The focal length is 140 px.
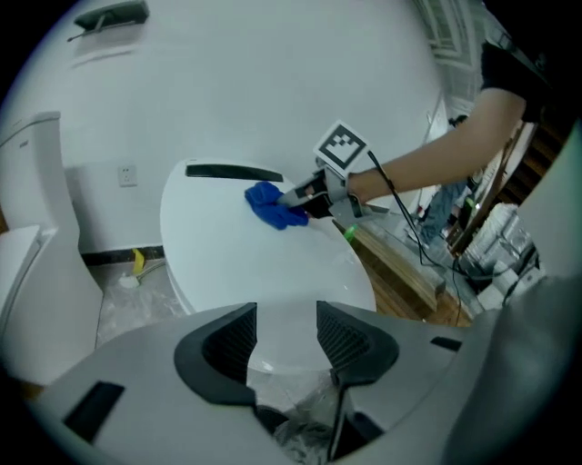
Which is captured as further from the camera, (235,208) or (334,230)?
(334,230)

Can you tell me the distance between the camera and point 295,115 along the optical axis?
1.686 ft

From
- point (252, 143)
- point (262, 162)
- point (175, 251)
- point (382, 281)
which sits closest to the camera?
point (175, 251)

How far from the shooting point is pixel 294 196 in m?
0.24

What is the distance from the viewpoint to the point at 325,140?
0.17 meters

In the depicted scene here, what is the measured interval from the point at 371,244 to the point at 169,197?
1.19 meters

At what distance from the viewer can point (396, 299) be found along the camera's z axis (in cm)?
69.7

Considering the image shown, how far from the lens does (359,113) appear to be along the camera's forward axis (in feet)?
2.07

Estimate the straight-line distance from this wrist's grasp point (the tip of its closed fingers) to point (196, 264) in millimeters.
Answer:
137

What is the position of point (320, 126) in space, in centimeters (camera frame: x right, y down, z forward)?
(15.7, -56.0, 59.9)

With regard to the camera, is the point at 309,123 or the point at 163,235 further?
the point at 309,123

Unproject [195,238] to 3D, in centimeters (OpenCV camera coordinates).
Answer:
(-14.2, 0.7, 18.1)

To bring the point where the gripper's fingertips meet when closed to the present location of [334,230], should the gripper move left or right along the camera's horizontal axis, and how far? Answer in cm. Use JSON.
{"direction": "right", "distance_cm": 11.4}

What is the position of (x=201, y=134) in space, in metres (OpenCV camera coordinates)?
(-0.336, -0.375, 0.397)

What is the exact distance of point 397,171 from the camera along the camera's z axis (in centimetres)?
18.6

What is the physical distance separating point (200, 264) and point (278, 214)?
0.534 feet

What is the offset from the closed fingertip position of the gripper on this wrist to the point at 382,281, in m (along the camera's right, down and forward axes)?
(0.623, 0.272, 0.701)

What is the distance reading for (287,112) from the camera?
490mm

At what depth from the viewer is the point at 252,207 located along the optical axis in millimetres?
277

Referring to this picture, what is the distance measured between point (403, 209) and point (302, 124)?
0.61m

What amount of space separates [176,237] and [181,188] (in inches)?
5.86

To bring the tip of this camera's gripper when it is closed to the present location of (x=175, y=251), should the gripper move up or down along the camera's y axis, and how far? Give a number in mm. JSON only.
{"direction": "up", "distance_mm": 30}

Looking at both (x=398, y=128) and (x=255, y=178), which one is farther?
(x=398, y=128)

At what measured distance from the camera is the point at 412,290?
666 millimetres

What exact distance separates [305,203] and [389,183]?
0.532 feet

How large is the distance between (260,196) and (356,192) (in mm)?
181

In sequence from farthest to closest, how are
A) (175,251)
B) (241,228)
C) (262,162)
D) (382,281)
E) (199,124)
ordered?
1. (382,281)
2. (262,162)
3. (199,124)
4. (241,228)
5. (175,251)
